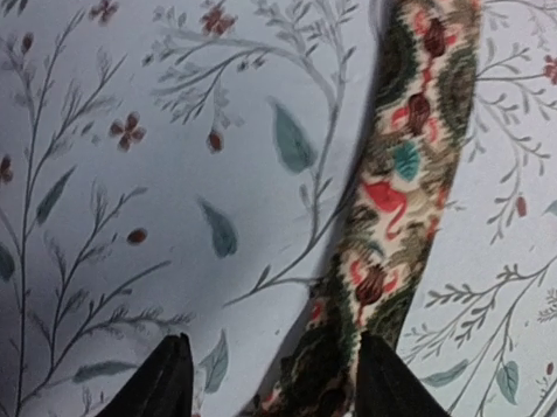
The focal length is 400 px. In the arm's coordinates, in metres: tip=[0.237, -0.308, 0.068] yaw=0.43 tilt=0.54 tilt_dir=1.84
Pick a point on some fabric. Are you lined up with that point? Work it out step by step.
Fabric: pixel (427, 69)
Spot straight below the gripper: (259, 294)
Error right in the image ≈ 0.070 m
Error up in the image ≈ 0.091 m
Image right, in the arm's axes = (cos(yaw), sin(yaw)) = (cos(0.43), sin(0.43)) = (0.909, 0.417)
Image up, in the arm's axes = (-sin(yaw), cos(yaw)) = (-0.417, 0.909)
Move = error right × image right + error up × image up = 0.070 × (0.909, 0.417) + 0.091 × (-0.417, 0.909) = (0.026, 0.112) m
New position = tip + move = (0.237, -0.308) + (0.026, 0.112) = (0.263, -0.196) m
Distance to move = √(0.026² + 0.112²) = 0.115 m
Lined up (within 0.02 m)? 0.115 ≥ 0.02, so no
